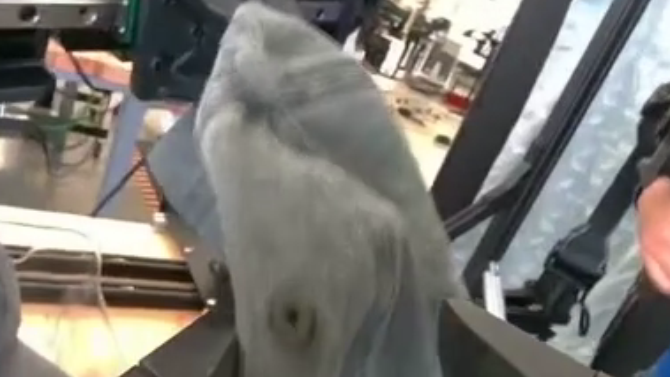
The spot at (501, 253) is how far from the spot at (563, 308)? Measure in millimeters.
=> 271 mm
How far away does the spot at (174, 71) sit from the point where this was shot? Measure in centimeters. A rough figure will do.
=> 22 cm
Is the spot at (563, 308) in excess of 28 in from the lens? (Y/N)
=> Y
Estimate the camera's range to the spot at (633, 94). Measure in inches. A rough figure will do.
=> 100 in
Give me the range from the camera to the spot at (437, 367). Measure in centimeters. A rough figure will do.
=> 11 cm
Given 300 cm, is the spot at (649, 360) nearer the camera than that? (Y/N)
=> Y
